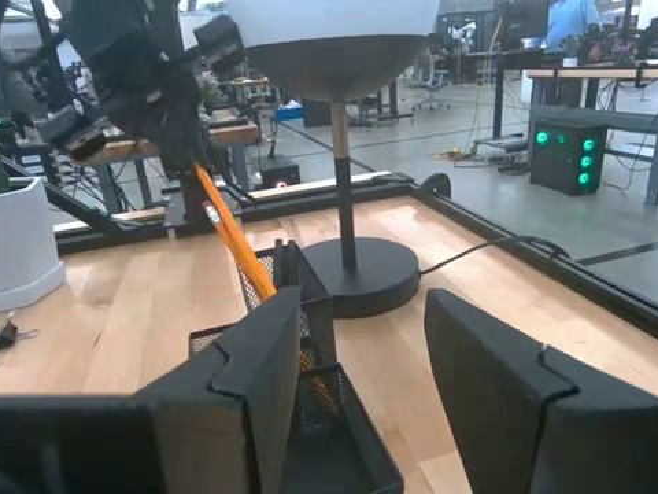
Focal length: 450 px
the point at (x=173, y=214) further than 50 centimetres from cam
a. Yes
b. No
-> a
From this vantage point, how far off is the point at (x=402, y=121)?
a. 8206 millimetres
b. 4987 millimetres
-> b
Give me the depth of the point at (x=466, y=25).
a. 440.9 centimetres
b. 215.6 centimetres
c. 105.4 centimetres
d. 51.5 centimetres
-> a
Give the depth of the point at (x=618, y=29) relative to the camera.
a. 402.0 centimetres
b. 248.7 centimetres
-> b
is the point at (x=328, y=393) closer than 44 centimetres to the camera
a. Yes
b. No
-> a
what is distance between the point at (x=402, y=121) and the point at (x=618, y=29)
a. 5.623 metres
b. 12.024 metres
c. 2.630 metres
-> c
